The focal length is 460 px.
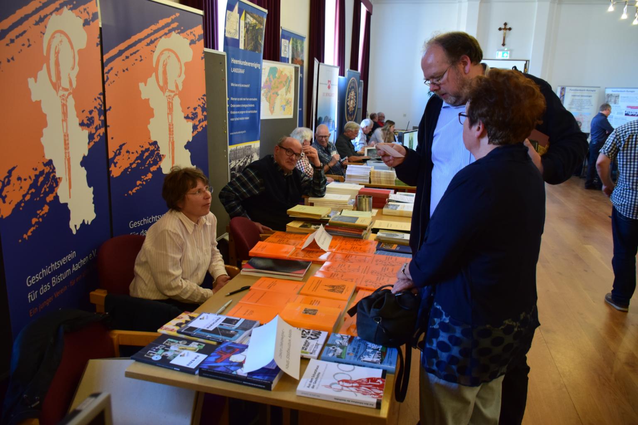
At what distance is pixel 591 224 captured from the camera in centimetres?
657

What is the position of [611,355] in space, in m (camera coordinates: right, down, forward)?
(1.96, 0.96, 3.11)

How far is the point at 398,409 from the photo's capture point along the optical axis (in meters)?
2.46

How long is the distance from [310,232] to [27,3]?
5.80 feet

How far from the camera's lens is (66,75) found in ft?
6.85

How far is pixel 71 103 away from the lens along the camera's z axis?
2139mm

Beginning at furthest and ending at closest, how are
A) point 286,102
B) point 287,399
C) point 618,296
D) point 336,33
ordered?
point 336,33 → point 286,102 → point 618,296 → point 287,399

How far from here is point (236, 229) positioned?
283cm

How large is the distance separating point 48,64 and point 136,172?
0.84m

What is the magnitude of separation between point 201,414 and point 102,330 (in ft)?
1.62

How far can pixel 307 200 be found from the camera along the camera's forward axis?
3559 millimetres

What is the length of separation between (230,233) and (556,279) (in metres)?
3.23

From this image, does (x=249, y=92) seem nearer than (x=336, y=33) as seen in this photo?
Yes

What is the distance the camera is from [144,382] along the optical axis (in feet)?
5.39

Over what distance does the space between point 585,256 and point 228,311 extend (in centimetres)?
471

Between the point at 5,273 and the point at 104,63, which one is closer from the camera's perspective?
the point at 5,273

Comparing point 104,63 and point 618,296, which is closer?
point 104,63

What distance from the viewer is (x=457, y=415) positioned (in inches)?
56.1

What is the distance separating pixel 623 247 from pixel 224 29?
3724 mm

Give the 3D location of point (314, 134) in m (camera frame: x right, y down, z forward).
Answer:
(-0.07, -1.26, 7.50)

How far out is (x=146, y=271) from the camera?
2.26 meters

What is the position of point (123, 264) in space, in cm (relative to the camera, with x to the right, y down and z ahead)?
(-100, 27, 237)

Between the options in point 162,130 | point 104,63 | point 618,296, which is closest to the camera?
point 104,63
